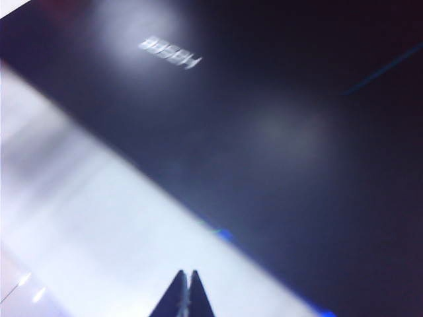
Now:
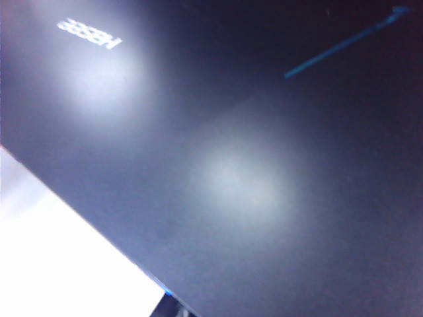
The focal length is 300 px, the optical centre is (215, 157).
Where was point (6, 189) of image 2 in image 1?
[79, 164]
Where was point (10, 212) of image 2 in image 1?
[85, 185]
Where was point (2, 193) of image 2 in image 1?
[75, 168]
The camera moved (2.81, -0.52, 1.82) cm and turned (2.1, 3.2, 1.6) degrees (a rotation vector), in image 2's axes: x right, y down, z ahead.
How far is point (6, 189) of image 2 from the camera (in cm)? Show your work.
In image 1: (79, 164)
Lens distortion: small
Corrected for the turn = (79, 164) rotated by (-2.1, -3.2, -1.6) degrees = (58, 180)
Parallax in x = 58 - 6 = 52 px
Pixels from centre = 58 - 215 = -157 px
Depth = (focal length * move right - pixels from centre * move ahead) / parallax = (300 * 2.81 - (-157) * 1.82) / 52 = (843 - (-285.74)) / 52 = 1128.74 / 52 = 21.7 cm
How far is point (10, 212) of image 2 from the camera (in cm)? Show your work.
In image 1: (85, 185)
Lens distortion: small
Corrected for the turn = (85, 185) rotated by (-2.1, -3.2, -1.6) degrees = (65, 201)
Parallax in x = 65 - 10 = 55 px
Pixels from centre = 65 - 215 = -150 px
Depth = (focal length * move right - pixels from centre * move ahead) / parallax = (300 * 2.81 - (-150) * 1.82) / 55 = (843 - (-273)) / 55 = 1116 / 55 = 20.3 cm
